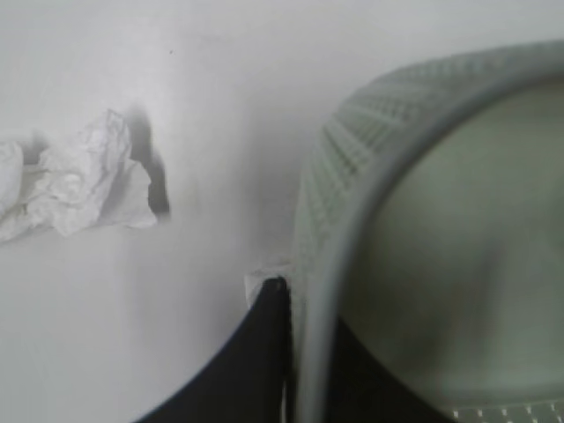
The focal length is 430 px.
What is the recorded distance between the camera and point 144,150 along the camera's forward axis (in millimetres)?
176

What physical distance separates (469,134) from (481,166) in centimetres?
1.3

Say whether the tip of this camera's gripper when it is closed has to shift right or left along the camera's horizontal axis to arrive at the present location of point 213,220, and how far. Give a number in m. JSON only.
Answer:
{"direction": "left", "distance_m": 0.033}

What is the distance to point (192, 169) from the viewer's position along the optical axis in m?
0.179

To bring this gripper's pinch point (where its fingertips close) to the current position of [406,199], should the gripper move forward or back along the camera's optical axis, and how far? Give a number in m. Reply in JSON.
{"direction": "forward", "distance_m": 0.033}

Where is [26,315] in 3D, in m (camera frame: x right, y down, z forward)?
(-0.108, 0.049, 0.183)

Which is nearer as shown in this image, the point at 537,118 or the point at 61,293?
the point at 537,118

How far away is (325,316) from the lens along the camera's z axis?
0.096 meters

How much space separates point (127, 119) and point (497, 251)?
5.94 inches

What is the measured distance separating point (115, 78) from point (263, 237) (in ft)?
0.285

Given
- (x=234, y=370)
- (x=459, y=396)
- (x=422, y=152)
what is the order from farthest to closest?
(x=459, y=396) → (x=422, y=152) → (x=234, y=370)

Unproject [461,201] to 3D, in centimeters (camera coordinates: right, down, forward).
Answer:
(6.3, 0.1, 15.6)

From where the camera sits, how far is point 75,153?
15.8 cm

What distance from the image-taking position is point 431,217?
0.156m

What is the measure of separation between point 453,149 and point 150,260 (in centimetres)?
12.8

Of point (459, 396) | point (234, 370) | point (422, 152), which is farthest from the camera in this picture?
point (459, 396)

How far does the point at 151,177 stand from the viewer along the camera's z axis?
0.585ft

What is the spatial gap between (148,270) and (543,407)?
171mm

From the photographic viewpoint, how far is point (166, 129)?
17.5cm

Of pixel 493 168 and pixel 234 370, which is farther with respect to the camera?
pixel 493 168

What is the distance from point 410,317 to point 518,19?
12.9cm

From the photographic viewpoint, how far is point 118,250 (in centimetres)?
18.2

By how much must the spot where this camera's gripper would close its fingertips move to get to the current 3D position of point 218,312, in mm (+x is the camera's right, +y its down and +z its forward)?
(-32, 18, 73)

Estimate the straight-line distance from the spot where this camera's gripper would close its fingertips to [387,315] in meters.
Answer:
0.054

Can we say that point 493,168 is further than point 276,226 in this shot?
No

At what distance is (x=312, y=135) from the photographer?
0.181 metres

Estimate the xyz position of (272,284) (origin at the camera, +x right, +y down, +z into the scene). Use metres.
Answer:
(-0.003, 0.023, 0.115)
